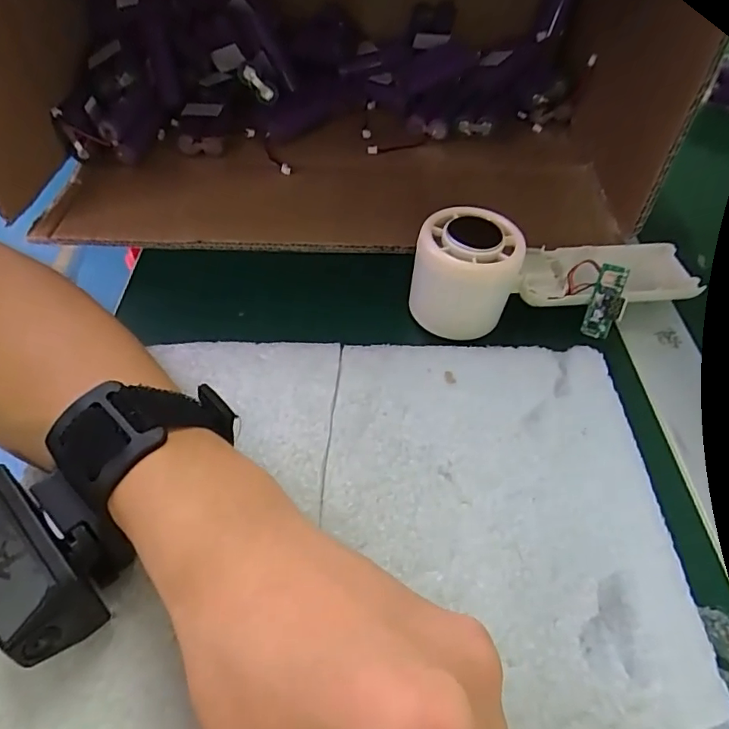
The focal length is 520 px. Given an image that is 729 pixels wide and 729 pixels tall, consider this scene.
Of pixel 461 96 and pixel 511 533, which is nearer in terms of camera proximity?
pixel 511 533

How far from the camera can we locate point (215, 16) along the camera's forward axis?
0.438m

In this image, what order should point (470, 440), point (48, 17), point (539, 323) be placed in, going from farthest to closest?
point (48, 17), point (539, 323), point (470, 440)

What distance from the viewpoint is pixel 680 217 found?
56.8 cm

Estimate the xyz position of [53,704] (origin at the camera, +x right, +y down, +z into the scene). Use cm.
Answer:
(-10.4, 11.4, 17.5)

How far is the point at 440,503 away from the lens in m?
0.226

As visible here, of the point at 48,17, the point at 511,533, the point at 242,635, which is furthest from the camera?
the point at 48,17

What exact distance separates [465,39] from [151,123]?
0.906 feet

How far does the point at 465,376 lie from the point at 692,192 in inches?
17.10

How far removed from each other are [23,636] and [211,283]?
0.247 metres

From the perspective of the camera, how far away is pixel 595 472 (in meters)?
0.236

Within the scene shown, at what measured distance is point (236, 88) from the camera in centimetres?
41.8

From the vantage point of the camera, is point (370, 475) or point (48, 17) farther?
point (48, 17)

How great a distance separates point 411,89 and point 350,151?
0.078 meters

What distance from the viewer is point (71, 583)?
0.168m

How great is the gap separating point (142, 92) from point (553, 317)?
370 millimetres

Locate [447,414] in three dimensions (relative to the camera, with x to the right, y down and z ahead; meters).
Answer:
(0.041, 0.024, 0.257)

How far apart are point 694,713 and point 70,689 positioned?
21.4cm

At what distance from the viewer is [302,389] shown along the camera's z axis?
263 millimetres

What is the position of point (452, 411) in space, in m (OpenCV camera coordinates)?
(0.044, 0.023, 0.258)

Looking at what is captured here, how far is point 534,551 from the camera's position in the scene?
0.703 feet

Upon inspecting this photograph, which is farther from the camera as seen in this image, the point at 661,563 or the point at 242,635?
the point at 661,563

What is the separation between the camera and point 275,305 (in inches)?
14.80
